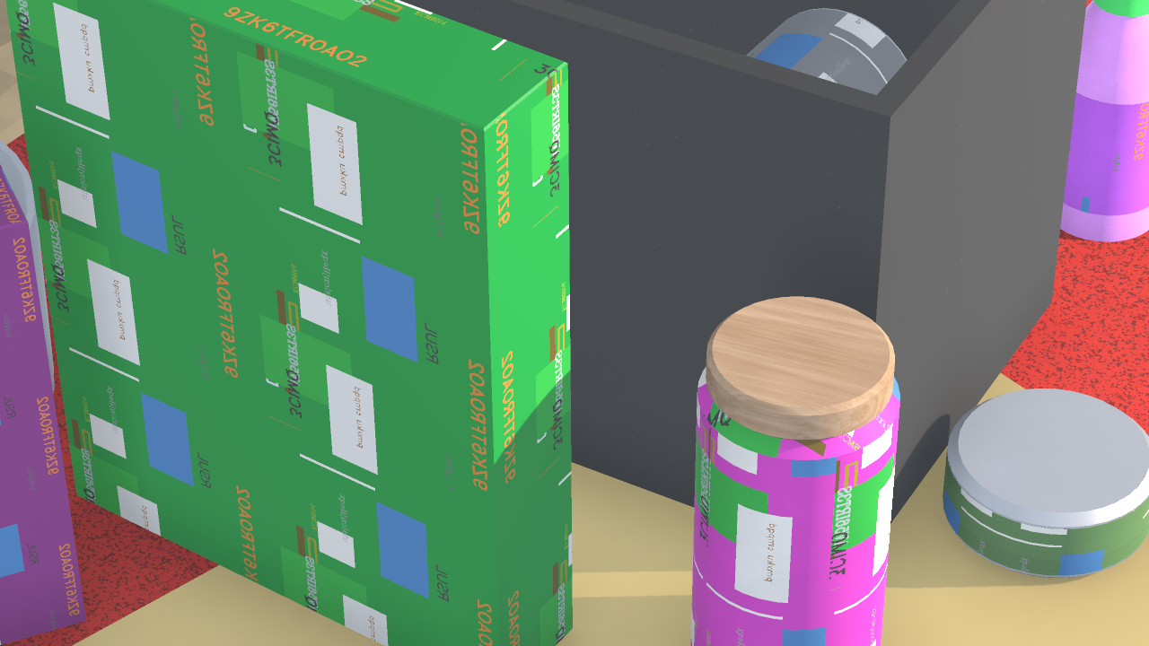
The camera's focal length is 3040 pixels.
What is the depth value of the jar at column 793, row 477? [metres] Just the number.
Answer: 1.08
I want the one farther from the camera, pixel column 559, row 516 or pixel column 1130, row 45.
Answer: pixel column 1130, row 45
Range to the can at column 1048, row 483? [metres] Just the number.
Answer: 1.21
